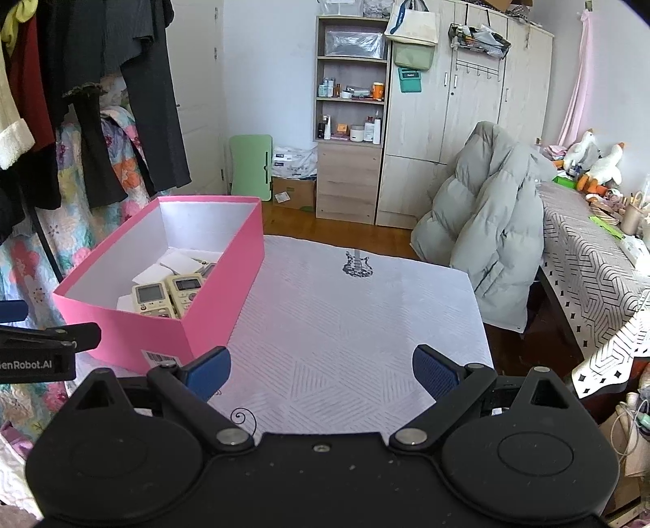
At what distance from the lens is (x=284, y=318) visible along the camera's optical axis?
1.325 ft

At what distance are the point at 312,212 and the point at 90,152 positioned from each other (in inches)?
69.35

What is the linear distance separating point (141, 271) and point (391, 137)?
1815 millimetres

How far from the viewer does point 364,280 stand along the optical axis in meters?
0.48

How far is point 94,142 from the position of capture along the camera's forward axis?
29.92 inches

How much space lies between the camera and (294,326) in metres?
0.39

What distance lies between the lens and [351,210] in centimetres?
221.1

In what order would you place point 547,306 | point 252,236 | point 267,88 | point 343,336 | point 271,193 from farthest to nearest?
1. point 271,193
2. point 267,88
3. point 547,306
4. point 252,236
5. point 343,336

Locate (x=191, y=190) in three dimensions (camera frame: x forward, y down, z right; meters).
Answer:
(2.009, -0.671, -0.955)

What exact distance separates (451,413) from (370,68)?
2.27 m

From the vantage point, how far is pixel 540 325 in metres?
0.85

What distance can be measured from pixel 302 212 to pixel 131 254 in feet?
6.58

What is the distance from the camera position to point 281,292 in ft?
1.46

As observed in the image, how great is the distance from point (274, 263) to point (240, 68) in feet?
7.35

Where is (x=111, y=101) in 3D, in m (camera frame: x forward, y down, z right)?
(0.790, -0.689, -0.804)

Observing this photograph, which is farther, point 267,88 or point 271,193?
point 271,193

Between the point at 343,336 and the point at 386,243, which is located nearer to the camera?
the point at 343,336

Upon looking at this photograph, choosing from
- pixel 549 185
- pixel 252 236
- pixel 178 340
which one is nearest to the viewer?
pixel 178 340

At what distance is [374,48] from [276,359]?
196.4cm

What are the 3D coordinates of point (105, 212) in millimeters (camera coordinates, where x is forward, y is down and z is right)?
(898, -260, -809)

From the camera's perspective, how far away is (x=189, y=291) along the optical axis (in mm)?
395

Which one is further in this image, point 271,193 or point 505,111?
point 271,193

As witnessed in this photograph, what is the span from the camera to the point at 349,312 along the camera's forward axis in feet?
1.38
